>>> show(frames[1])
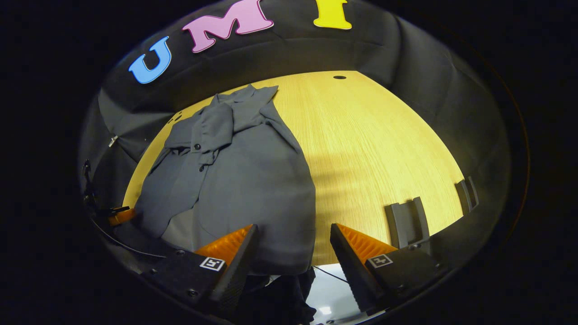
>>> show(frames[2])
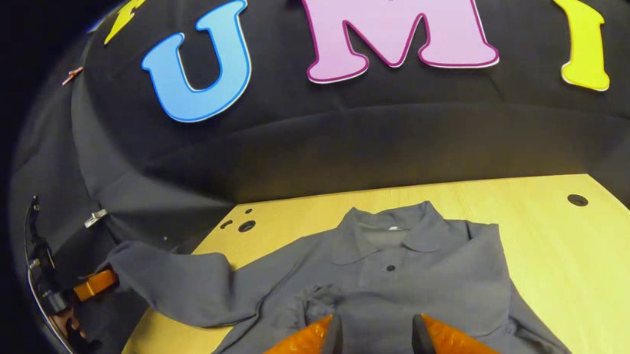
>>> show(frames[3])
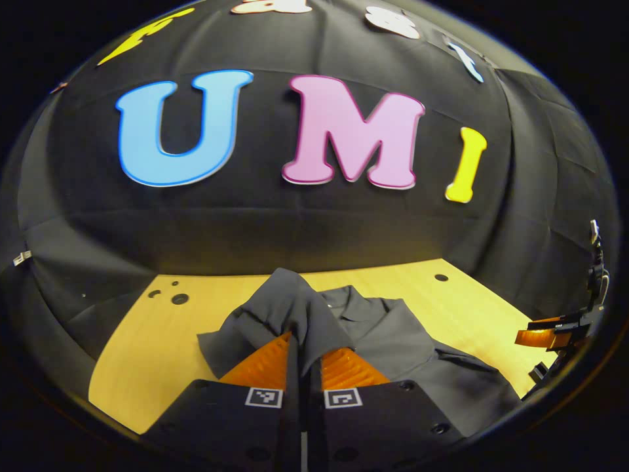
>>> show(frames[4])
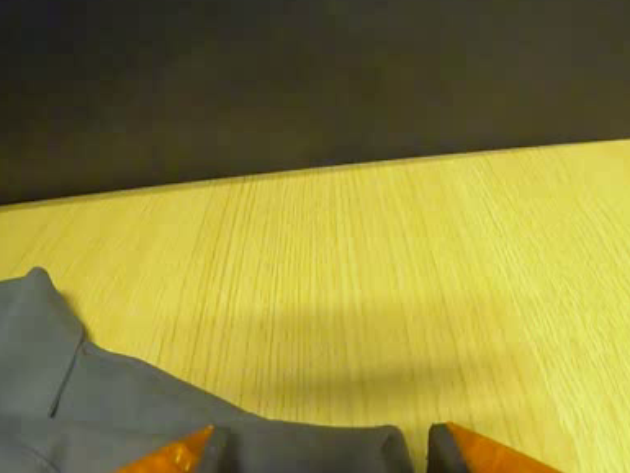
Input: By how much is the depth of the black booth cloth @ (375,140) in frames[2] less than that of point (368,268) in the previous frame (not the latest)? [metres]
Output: 0.166 metres
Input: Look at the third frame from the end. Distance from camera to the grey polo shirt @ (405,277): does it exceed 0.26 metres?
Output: yes
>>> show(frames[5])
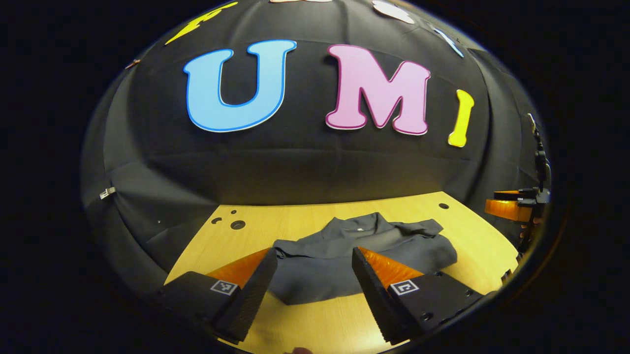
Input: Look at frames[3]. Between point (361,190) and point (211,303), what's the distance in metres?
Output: 0.513 metres
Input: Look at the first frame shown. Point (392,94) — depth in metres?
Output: 0.328 metres
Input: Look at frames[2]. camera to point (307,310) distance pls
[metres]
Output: 0.324 metres
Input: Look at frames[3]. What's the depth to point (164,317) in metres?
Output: 0.386 metres
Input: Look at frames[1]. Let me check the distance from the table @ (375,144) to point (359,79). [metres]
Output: 0.425 metres
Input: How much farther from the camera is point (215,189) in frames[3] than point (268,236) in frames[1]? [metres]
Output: 0.267 metres
